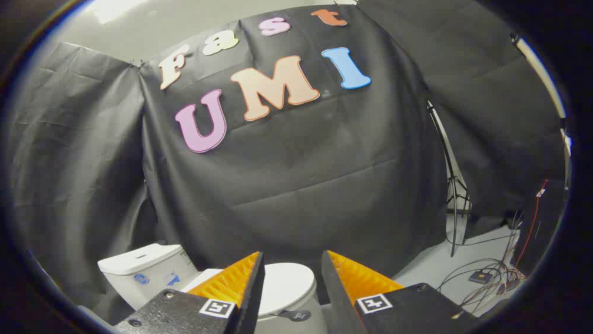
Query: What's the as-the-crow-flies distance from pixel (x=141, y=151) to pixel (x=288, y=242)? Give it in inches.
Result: 36.5in
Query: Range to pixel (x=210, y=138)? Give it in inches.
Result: 29.7in
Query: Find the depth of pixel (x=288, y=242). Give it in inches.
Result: 26.6in
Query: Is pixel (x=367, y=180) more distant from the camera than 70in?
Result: no
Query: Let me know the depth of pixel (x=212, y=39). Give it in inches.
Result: 33.3in
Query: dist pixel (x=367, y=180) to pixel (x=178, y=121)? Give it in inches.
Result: 36.1in
